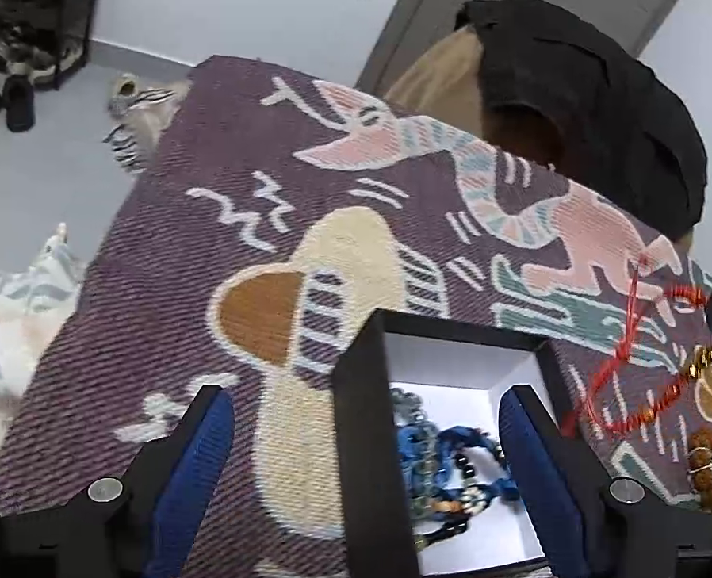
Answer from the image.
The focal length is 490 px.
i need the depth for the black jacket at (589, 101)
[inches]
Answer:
23.3 inches
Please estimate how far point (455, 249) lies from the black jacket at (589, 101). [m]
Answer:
0.412 meters
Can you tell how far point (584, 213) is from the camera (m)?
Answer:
0.450 meters
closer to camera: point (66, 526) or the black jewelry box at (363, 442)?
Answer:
point (66, 526)
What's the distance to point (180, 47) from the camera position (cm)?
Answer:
150.4 centimeters
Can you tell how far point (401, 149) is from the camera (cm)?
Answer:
40.8 centimeters
